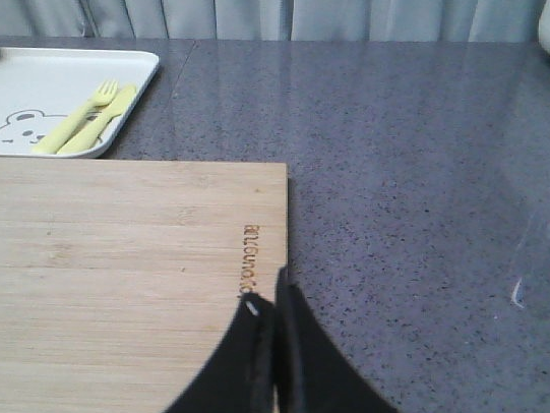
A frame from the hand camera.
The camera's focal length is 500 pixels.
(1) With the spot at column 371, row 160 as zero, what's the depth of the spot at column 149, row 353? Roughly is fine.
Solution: -19 cm
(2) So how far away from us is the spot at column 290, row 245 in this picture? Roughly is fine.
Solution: 35 cm
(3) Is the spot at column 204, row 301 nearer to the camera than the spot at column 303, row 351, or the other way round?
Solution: the spot at column 303, row 351
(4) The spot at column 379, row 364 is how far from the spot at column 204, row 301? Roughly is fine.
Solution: 10 cm
